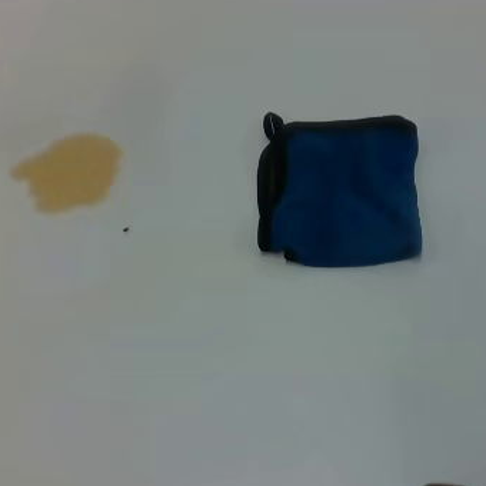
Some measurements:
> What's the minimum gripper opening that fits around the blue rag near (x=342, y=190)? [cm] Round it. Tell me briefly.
To grasp the blue rag near (x=342, y=190), the gripper must open about 11 cm.
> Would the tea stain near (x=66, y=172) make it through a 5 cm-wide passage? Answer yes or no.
no
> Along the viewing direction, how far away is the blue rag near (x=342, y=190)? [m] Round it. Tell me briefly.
Seen from the camera, the blue rag near (x=342, y=190) lies at a depth of 0.59 m.
